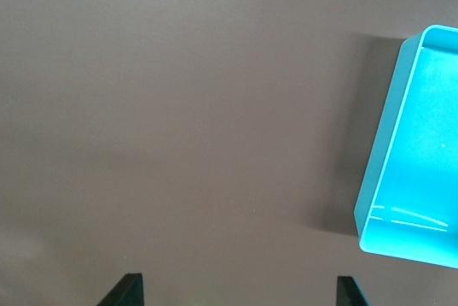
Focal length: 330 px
- How far across, left or right, is the turquoise bin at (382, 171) from the jaws?
- The lateral shift required before the jaws line up with the turquoise bin is 17.8 centimeters to the right.
- In the wrist image, what vertical offset does the turquoise bin have from the end effector's pointing axis?
- Aligning the fingers with the turquoise bin, as seen in the wrist camera, takes a vertical move of 1.4 centimeters up.
- How far forward until the jaws are level with the turquoise bin?
- Along where the gripper points, the separation between its tips and the turquoise bin is 29.8 centimeters.
